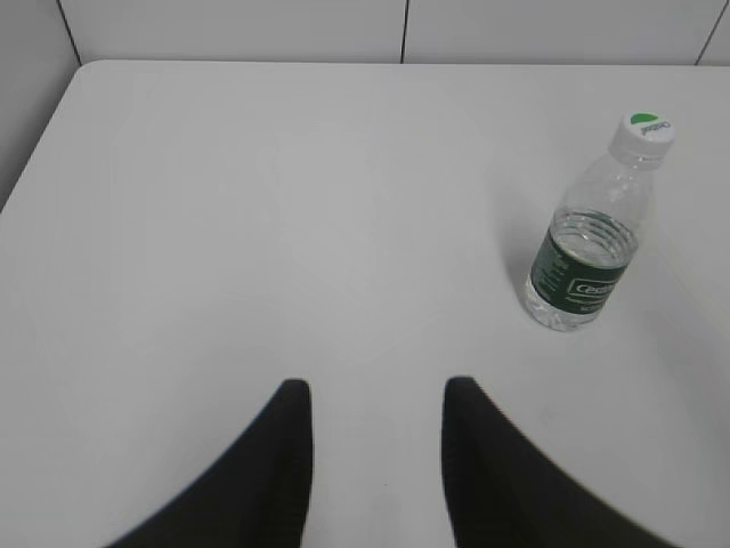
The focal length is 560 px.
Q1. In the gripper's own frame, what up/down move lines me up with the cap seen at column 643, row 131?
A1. up: 2.3 centimetres

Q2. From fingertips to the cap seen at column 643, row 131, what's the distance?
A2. approximately 29.6 centimetres

